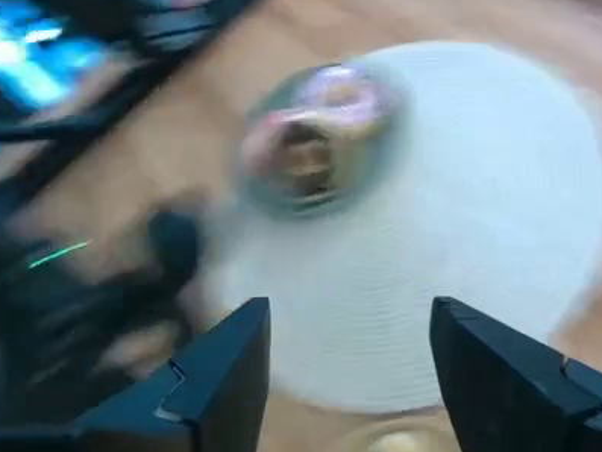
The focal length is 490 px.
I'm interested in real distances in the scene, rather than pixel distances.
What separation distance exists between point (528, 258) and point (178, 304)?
25.2cm

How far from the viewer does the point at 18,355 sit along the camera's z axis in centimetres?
22.6

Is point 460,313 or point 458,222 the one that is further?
point 458,222

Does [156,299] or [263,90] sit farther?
[263,90]

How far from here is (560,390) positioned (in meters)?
0.06

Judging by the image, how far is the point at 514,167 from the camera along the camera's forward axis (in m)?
0.40

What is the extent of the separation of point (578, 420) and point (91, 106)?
769 mm

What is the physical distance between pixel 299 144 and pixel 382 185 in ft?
0.28

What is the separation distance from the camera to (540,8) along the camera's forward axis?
465 mm

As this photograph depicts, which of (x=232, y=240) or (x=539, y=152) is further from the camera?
(x=232, y=240)

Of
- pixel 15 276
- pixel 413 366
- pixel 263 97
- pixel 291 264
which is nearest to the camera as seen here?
pixel 15 276

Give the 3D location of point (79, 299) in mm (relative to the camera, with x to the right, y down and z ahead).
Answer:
(-113, 38, 253)

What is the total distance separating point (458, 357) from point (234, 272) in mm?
403

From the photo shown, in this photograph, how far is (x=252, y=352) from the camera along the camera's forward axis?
0.270 feet

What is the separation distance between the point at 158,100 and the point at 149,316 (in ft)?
1.64

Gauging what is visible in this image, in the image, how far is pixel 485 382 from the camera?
80 mm

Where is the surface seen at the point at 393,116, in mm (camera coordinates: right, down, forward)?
(90, -107, 482)

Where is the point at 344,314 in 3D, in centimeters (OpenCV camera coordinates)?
(3.6, 7.3, 40.5)

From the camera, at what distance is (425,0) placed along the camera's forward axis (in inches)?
21.34

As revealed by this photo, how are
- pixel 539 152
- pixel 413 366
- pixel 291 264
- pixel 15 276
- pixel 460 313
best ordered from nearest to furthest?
pixel 460 313 < pixel 15 276 < pixel 413 366 < pixel 539 152 < pixel 291 264

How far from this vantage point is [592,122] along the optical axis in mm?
387

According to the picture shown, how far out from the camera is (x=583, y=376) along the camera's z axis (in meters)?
0.07

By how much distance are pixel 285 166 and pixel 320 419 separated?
216 mm
